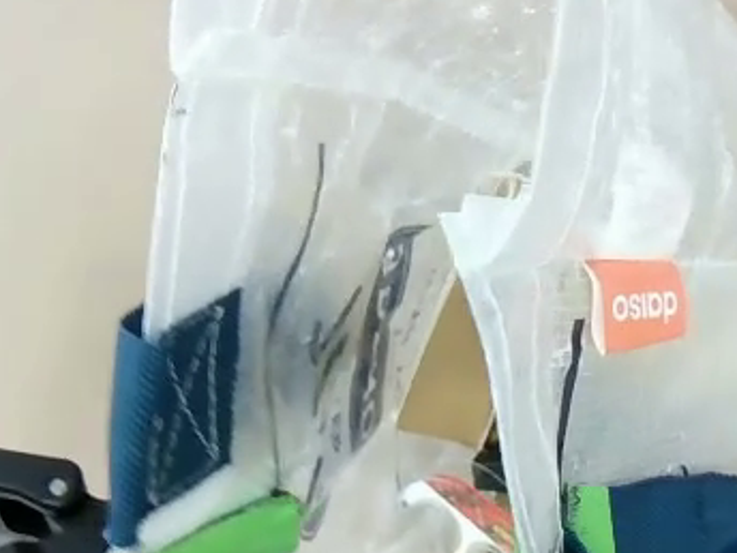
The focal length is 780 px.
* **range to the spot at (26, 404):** 576mm
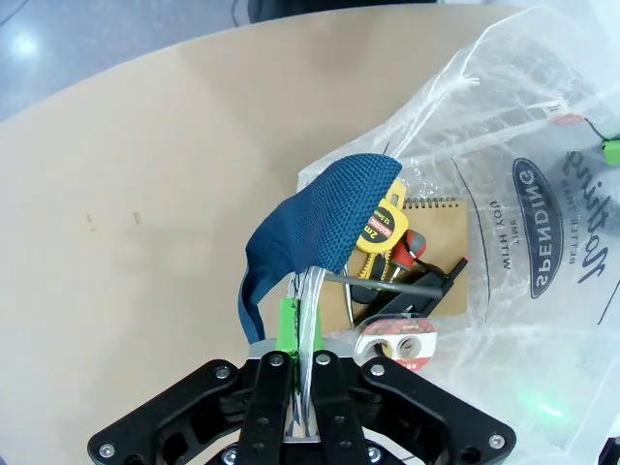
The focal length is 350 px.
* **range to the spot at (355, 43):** 440mm
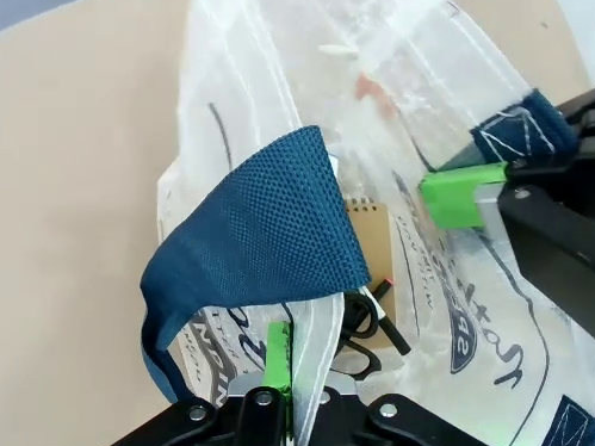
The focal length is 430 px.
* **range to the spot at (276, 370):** 119mm
